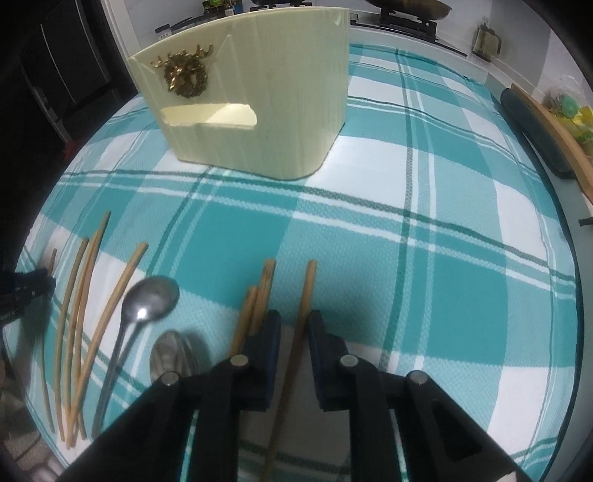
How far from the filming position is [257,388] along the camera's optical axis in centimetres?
6.5

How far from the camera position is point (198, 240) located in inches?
6.04

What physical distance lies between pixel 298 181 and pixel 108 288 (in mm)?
181

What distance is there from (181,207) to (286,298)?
11.5cm

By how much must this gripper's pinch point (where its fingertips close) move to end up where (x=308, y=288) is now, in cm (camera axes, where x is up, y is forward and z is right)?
(1.8, 0.4, 0.8)

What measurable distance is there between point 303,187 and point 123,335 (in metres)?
0.173

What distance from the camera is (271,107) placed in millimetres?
111

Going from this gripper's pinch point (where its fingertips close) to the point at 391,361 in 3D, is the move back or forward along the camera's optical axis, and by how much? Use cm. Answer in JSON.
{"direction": "back", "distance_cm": 2.0}

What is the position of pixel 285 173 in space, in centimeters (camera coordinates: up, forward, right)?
(6.2, 16.2, -0.6)

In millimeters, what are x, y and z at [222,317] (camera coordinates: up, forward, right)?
(-37, 129, -42)

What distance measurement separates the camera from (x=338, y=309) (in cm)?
12.6

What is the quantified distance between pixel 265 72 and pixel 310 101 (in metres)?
0.035

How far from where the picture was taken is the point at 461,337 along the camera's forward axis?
0.354ft

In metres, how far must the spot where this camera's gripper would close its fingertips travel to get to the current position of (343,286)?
0.035

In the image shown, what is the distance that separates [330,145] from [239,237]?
0.109 m

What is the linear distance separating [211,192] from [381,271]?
140mm

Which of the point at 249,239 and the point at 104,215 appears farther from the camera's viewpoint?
the point at 104,215

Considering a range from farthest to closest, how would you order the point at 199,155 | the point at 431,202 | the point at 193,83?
1. the point at 199,155
2. the point at 431,202
3. the point at 193,83

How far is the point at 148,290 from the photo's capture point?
12.5 centimetres

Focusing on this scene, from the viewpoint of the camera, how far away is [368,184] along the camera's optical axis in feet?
0.529

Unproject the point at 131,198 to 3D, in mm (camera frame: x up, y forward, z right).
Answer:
(59, 184, -165)

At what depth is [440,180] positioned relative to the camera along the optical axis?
0.158m

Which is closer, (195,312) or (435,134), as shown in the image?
(195,312)

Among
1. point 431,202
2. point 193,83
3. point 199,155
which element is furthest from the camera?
point 199,155

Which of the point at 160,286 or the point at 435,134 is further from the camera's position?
the point at 435,134

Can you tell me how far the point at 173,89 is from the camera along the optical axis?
0.360ft

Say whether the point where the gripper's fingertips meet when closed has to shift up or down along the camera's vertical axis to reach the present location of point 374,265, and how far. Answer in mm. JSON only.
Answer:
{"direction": "up", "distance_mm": 31}
